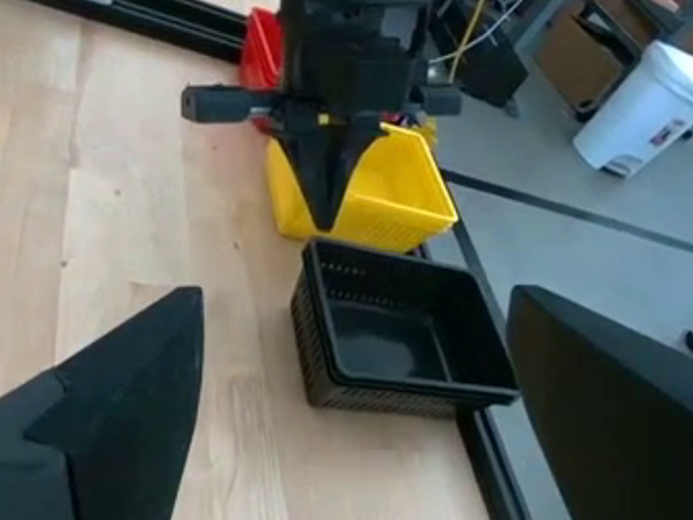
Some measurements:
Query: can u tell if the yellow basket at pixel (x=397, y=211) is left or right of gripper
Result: right
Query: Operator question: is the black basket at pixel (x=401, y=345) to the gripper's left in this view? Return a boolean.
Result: false
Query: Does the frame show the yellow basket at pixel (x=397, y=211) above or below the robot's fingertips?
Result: above
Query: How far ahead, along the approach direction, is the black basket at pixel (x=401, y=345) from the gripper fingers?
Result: 35.2 cm
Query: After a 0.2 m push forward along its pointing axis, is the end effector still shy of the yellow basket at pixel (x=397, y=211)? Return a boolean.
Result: true
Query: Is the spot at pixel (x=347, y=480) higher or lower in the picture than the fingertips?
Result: lower
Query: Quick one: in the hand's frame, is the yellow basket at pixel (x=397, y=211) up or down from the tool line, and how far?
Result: down by 14.3 cm
